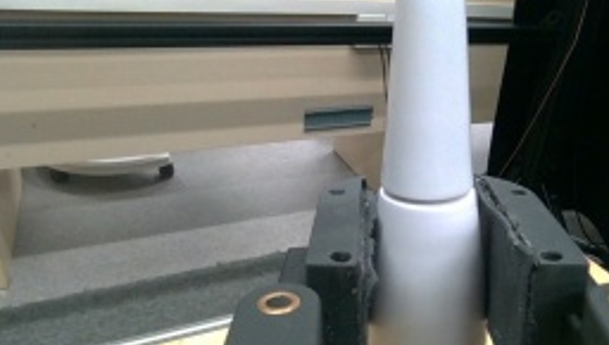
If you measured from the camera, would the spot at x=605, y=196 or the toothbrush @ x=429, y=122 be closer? It looks like the toothbrush @ x=429, y=122 is nearer.
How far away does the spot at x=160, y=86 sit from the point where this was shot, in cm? The spot at x=160, y=86 sits about 126.3cm away.
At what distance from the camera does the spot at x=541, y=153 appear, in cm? Its depth is about 128.7cm.
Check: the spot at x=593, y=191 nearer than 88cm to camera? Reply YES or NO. NO
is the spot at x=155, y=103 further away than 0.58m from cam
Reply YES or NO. YES
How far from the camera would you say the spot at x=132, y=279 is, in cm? Approximately 136.8cm.
